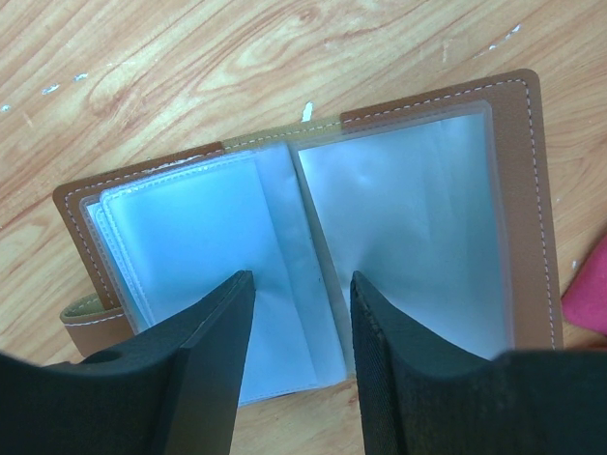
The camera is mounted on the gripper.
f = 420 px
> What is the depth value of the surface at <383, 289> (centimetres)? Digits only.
14.3
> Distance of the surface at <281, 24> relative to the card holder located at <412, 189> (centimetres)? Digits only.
6.8
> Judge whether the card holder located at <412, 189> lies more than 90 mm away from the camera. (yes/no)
yes
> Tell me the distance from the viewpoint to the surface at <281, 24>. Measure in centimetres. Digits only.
13.4
